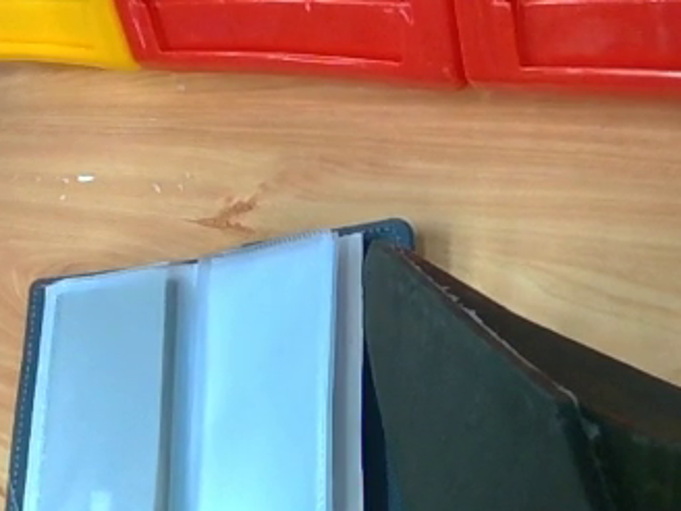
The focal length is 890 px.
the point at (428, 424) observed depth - 124 mm
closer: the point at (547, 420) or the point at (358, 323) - The point at (547, 420)
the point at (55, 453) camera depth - 301 mm
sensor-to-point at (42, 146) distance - 360 mm
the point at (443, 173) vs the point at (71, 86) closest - The point at (443, 173)
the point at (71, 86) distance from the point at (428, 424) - 283 mm
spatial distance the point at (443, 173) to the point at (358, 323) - 57 mm
